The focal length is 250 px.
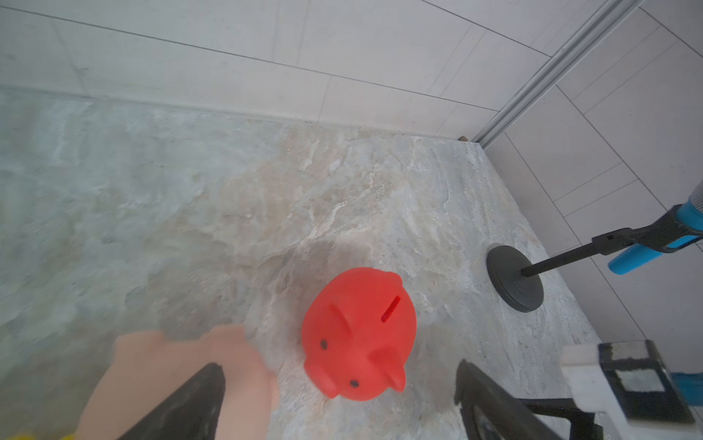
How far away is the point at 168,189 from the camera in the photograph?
283 millimetres

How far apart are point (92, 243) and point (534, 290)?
60.4cm

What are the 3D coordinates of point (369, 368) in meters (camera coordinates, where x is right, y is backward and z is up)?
(0.021, -0.190, -0.101)

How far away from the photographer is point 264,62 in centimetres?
36.8

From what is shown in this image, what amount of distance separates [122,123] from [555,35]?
0.722m

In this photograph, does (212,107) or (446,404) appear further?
(212,107)

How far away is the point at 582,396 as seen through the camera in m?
0.170

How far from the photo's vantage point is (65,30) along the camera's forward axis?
10.97 inches

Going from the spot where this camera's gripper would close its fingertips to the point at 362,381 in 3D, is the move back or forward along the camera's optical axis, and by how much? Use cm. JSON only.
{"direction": "forward", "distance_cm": 9.6}

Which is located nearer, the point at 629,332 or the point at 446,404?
the point at 446,404

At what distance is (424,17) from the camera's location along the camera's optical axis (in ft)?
1.220

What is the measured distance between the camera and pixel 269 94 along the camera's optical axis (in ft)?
1.316

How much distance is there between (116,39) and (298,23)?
0.728 feet

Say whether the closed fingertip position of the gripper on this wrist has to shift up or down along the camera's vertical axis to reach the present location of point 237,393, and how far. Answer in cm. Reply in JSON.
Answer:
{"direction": "down", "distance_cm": 4.3}

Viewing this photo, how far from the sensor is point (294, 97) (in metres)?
0.416

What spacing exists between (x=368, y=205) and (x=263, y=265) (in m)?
0.180

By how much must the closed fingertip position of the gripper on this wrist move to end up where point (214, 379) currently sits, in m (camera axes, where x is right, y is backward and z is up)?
(-0.044, 0.010, 0.002)

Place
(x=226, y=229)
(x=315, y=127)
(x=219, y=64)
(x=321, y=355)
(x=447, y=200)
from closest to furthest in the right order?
(x=321, y=355), (x=226, y=229), (x=219, y=64), (x=315, y=127), (x=447, y=200)

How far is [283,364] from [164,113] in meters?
0.336

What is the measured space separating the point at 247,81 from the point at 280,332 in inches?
13.62

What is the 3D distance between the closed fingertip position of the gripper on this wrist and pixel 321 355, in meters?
0.116

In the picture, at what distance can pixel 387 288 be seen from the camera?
0.723 ft

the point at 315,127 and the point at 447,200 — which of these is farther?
the point at 447,200

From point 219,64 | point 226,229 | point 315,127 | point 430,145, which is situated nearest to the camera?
point 226,229

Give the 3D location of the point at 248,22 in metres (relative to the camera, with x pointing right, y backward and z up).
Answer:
(-0.123, -0.324, 0.255)

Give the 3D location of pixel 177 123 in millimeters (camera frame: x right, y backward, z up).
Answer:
(-219, -327, 132)

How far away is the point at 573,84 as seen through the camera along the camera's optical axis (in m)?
0.505
